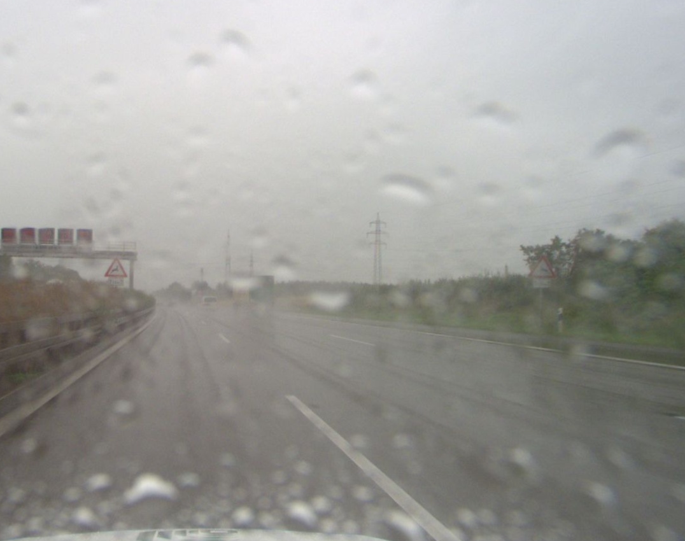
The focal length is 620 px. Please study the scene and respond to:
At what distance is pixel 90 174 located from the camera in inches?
1105

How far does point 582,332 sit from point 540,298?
1103cm

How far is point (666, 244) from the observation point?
29264 millimetres

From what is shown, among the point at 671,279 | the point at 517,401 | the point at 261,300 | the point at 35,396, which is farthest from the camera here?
the point at 261,300

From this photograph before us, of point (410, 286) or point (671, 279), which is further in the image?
point (410, 286)

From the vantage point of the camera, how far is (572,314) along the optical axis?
3079cm

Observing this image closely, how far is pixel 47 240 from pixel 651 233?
27.1 meters

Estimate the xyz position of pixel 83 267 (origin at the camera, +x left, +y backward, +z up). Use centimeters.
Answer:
(1275, -2818, 19)

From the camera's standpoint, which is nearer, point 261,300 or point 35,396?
point 35,396

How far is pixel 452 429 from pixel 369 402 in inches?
80.8

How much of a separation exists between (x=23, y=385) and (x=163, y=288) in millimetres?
20993

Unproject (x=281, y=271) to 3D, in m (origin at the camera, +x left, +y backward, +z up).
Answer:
(6.75, -62.58, -0.10)

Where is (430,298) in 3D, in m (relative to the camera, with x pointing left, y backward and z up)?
(-5.67, -49.15, -2.14)

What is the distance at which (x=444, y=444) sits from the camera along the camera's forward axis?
670cm

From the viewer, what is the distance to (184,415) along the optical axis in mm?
7535

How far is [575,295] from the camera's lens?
33341 millimetres

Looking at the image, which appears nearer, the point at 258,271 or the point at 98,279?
the point at 98,279

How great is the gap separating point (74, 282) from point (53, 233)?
2551 millimetres

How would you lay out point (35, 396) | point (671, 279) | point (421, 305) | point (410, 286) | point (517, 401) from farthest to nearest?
point (410, 286) → point (421, 305) → point (517, 401) → point (671, 279) → point (35, 396)

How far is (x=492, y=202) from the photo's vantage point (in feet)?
99.1

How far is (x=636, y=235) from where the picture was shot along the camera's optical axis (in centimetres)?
2914

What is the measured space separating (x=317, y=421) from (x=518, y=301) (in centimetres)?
3075

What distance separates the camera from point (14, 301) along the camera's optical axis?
11.5 meters
